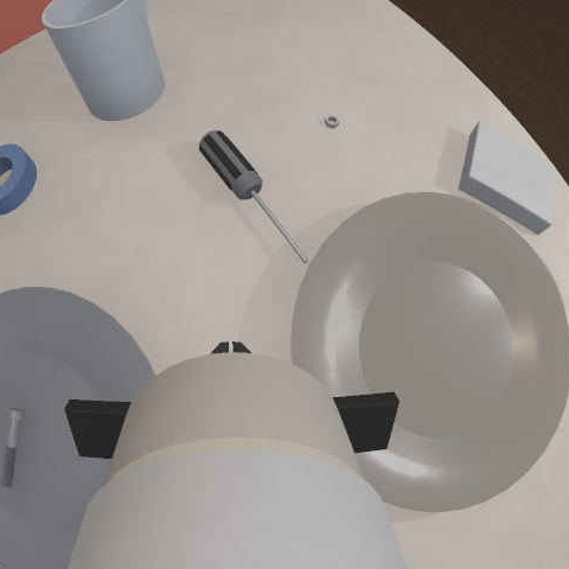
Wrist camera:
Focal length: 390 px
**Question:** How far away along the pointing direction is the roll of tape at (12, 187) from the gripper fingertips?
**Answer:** 13.1 cm or so.

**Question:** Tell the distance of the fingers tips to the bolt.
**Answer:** Close to 16.9 cm.

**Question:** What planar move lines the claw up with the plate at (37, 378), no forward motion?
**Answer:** Move 12.8 cm left and 5.7 cm down.

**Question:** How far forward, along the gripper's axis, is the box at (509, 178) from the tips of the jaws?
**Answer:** 10.1 cm.

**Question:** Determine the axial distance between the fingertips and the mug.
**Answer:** I'd say 12.8 cm.

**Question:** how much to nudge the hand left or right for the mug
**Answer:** 8.4 cm left, approximately.

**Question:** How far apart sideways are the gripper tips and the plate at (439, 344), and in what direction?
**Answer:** About 13.2 cm right, I think.

